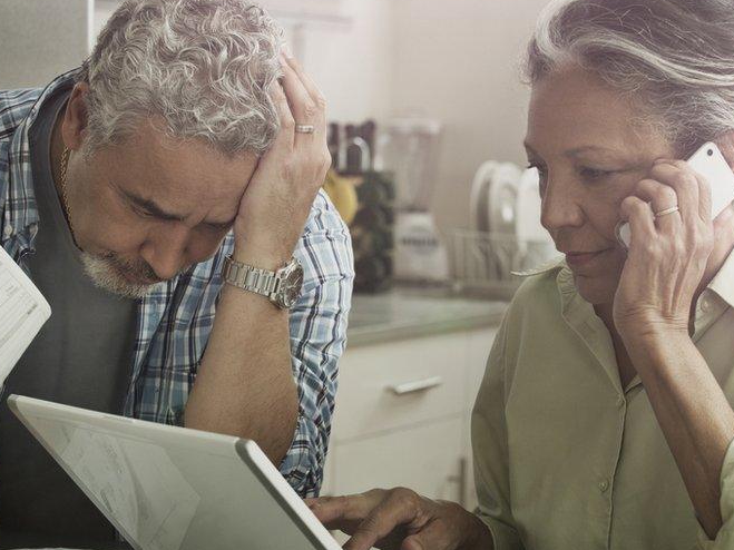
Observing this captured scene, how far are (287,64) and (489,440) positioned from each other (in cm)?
53

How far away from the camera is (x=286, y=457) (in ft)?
4.84

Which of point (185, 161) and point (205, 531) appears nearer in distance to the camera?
point (205, 531)

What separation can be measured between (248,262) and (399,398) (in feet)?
4.44

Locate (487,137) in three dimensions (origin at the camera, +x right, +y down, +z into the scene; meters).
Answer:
(0.35, -0.40, 3.38)

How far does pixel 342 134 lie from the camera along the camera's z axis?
323 cm

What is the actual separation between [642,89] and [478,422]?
1.59 ft

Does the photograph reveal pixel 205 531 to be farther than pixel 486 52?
No

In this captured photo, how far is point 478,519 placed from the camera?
137 cm

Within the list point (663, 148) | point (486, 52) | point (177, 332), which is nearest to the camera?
point (663, 148)

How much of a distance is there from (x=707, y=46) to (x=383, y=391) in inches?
61.5

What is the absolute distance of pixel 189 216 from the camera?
4.22 feet

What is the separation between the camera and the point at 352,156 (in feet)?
10.0

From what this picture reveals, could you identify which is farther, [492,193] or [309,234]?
[492,193]

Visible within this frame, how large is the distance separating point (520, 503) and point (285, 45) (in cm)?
61

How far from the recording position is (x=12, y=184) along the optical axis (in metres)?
1.48

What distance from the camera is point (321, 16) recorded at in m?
3.26

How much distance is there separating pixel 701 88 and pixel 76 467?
0.73 metres

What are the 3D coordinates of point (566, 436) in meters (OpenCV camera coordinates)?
(0.24, 0.19, 1.38)

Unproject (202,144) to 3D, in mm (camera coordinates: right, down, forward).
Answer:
(-177, -141, 1251)

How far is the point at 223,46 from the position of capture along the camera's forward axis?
126cm

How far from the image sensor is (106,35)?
52.3 inches

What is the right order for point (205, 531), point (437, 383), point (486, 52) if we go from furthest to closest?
point (486, 52), point (437, 383), point (205, 531)
